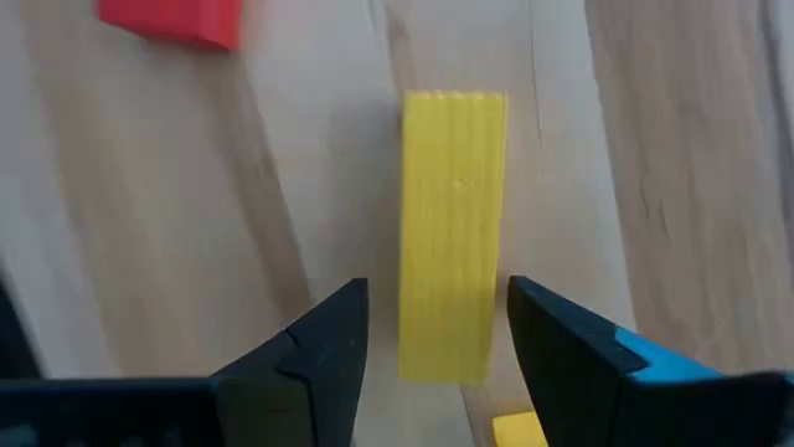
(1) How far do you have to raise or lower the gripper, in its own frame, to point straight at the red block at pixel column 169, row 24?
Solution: 6.7 centimeters up
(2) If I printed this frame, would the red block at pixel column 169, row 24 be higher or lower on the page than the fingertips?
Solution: higher
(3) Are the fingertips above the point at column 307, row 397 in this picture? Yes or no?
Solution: yes
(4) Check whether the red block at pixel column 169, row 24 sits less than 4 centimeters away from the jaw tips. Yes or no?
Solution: no
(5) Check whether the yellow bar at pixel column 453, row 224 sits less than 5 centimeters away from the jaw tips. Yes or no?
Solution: yes
